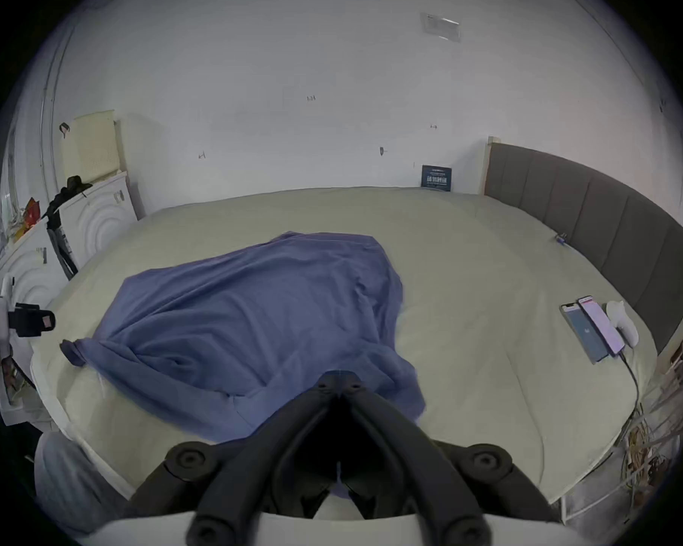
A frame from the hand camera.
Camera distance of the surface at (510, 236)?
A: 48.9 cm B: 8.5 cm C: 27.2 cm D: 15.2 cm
A: 48.9 cm
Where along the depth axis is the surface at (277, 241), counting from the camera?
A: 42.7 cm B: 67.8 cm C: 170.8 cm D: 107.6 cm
A: 42.7 cm
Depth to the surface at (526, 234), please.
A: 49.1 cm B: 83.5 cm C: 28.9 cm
A: 49.1 cm
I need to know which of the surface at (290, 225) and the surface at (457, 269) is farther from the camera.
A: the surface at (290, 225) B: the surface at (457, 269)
A: the surface at (290, 225)
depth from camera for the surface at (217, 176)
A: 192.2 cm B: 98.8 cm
B: 98.8 cm
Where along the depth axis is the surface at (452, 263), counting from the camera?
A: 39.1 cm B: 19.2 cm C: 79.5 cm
A: 39.1 cm
